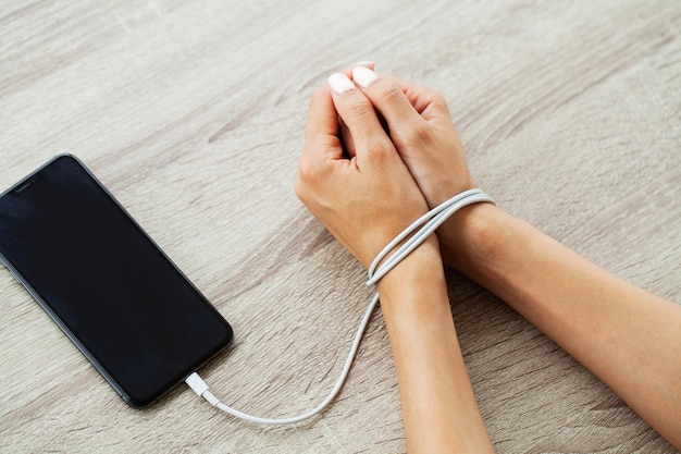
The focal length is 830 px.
Query: Tell me the distance between the camera and the white charging cable at column 374, row 277. Answer in cm. Answer in JSON.
Result: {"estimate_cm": 48.8}
